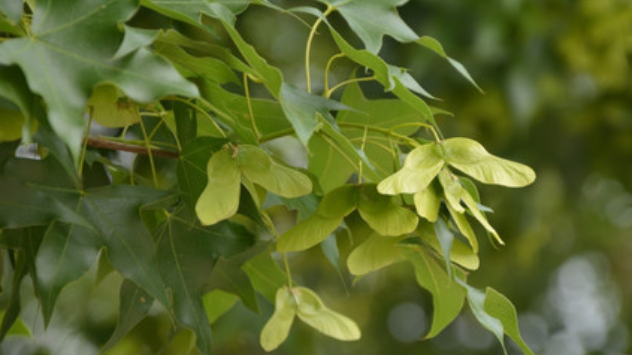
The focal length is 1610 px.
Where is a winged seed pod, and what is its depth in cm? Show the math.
Pixel: (457, 160)
Edges: (380, 182), (532, 169)
Size in pixels = √((532 − 380)² + (182 − 169)²) = 153 px
True size ≈ 5.1 cm
Depth = focal length × true size / size in pixels = 1610 × 5.1 / 153 = 53.7 cm
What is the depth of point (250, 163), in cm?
52.7
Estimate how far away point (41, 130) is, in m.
0.51
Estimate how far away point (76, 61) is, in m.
0.48
